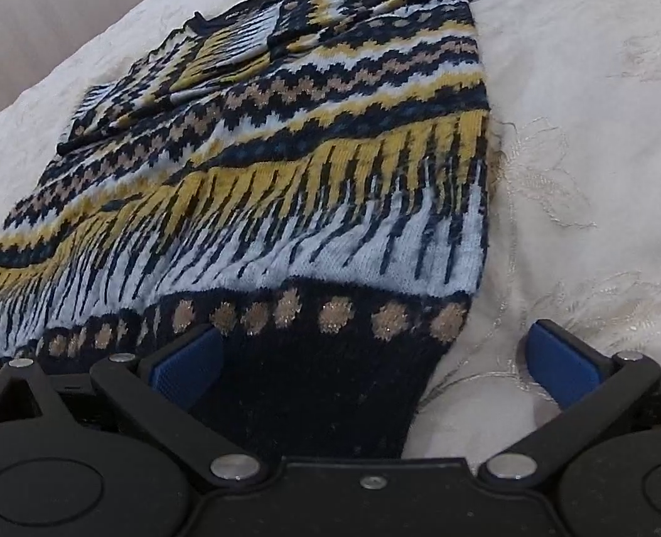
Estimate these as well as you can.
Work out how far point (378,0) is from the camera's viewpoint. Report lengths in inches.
12.3 in.
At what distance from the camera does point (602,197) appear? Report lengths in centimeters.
14.1 cm.
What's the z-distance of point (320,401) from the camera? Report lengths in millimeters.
137 mm.
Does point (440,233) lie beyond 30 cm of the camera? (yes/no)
No.
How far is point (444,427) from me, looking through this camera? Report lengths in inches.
4.9 in.
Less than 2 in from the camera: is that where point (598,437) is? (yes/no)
No.
